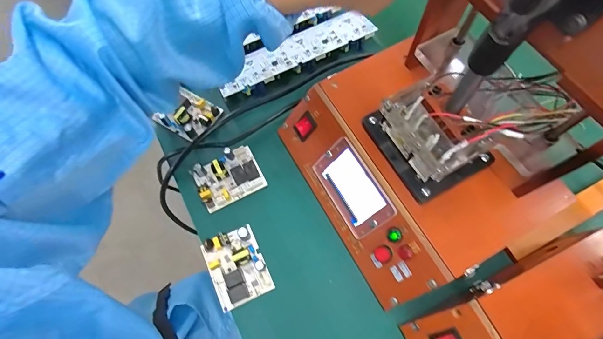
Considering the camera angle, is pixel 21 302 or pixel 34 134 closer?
pixel 21 302

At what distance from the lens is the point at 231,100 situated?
0.462 metres

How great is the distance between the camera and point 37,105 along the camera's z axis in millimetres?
220

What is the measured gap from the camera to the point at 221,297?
36.4cm

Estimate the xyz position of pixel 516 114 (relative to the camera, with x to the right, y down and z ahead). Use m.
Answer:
(0.190, -0.049, 0.288)

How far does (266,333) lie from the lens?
0.513 m

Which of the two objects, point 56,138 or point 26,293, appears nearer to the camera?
point 26,293

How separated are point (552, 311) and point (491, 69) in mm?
232

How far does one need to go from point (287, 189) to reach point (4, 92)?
0.342 meters

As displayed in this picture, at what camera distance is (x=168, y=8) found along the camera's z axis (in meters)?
0.219

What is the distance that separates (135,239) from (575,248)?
117.7 centimetres

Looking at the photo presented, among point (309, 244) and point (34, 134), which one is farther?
point (309, 244)

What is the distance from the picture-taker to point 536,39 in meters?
0.223

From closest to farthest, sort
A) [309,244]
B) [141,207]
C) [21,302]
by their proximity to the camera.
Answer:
[21,302] → [309,244] → [141,207]

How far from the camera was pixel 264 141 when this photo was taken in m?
0.449

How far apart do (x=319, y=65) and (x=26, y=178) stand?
0.358 m

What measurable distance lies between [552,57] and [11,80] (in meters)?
0.361

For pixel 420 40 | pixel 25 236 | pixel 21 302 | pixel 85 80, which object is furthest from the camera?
pixel 420 40

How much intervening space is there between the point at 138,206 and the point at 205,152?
32.42 inches

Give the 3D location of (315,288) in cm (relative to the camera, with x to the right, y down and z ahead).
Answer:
(2.3, 19.1, 52.2)

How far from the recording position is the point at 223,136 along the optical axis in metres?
0.424

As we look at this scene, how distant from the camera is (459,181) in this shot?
0.327m

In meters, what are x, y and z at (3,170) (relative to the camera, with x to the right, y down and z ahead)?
(-0.179, 0.000, 0.197)
